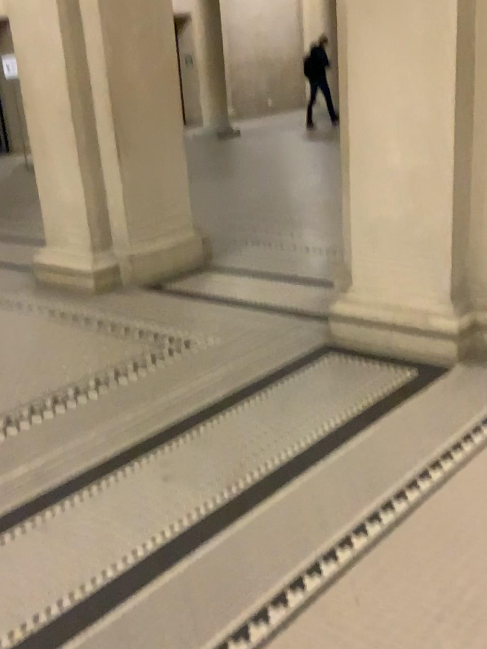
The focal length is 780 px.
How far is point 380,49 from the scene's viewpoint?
3493 millimetres

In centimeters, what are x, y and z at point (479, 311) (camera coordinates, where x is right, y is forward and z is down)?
(108, 360, -6)

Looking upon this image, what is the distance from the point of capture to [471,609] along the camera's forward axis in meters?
2.07

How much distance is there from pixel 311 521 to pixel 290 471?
367mm

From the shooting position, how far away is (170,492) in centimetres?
279

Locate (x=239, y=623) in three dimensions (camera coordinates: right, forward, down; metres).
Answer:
(-0.01, 2.08, 0.81)

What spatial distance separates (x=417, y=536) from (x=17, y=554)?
127 cm

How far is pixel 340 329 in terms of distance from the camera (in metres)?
4.11

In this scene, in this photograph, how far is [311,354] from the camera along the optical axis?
4059 mm

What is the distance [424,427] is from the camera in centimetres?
314

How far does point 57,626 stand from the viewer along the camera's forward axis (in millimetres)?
2111

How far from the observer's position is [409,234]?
3655 millimetres

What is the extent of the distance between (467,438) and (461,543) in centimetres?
73

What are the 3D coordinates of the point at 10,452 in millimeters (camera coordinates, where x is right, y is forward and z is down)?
(-970, 3188, 534)

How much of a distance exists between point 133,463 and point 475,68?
7.26 ft

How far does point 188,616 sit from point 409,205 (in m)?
2.21

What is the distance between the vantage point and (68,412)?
3550mm

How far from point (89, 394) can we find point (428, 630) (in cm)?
218
